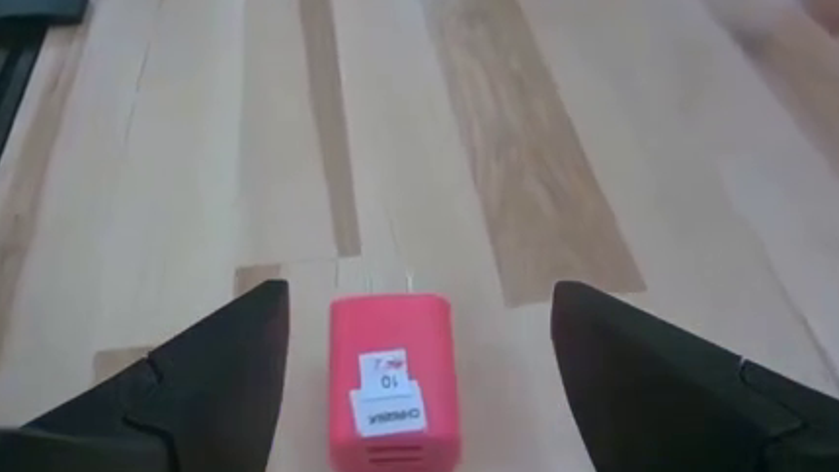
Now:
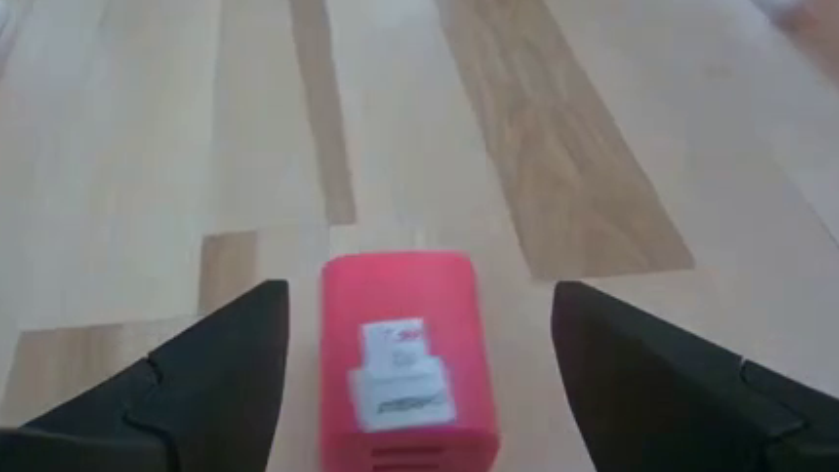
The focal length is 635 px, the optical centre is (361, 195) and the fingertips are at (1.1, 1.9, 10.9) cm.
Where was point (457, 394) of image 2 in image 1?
[429, 409]
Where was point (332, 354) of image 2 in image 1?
[337, 377]
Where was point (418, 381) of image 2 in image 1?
[401, 399]
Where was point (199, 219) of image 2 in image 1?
[230, 253]
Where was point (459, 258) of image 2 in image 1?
[438, 299]
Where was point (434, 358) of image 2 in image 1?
[413, 381]
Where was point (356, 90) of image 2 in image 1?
[361, 129]
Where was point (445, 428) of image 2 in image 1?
[421, 434]
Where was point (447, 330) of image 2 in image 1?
[424, 359]
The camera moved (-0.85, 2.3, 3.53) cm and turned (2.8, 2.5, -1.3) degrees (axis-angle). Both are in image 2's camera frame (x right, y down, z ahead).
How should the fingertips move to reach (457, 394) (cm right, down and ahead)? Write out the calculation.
In image 1: (429, 409)
Lens distortion: small
Without the rotation = (429, 409) rotated by (-2.8, -2.5, 1.3) degrees = (397, 445)
Parallax in x = 397 - 457 = -60 px
Pixels from centre = 397 - 361 = 36 px
Depth = (focal length · move right - pixels from centre · move ahead) / parallax = (635 · (-0.85) - 36 · 3.53) / (-60) = (-539.75 - 127.08) / (-60) = -666.83 / (-60) = 11.1 cm
Right of the camera = (x - centre x) · depth / focal length = (457 - 361) · 11.1 / 635 = 1.7 cm
Down from the camera = (y - centre y) · depth / focal length = (394 - 195) · 11.1 / 635 = 3.5 cm
From the fingertips = (right, down, depth) - fingertips = (1.7, 3.5, 11.1) - (1.1, 1.9, 10.9) = (0.6, 1.6, 0.2) cm
Between the fingers? maybe
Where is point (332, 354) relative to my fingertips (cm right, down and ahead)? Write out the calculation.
In image 1: (337, 377)
Lens distortion: small
Without the rotation = (337, 377) rotated by (-2.8, -2.5, 1.3) degrees = (304, 411)
Parallax in y = 411 - 354 = 57 px
Pixels from centre = 411 - 195 = 216 px
Depth = (focal length · move down - pixels from centre · move ahead) / parallax = (635 · 2.3 - 216 · 3.53) / 57 = (1460.5 - 762.48) / 57 = 698.02 / 57 = 12.2 cm
Right of the camera = (x - centre x) · depth / focal length = (332 - 361) · 12.2 / 635 = -0.6 cm
Down from the camera = (y - centre y) · depth / focal length = (354 - 195) · 12.2 / 635 = 3.1 cm
From the fingertips = (right, down, depth) - fingertips = (-0.6, 3.1, 12.2) - (1.1, 1.9, 10.9) = (-1.7, 1.2, 1.3) cm
Between the fingers? maybe
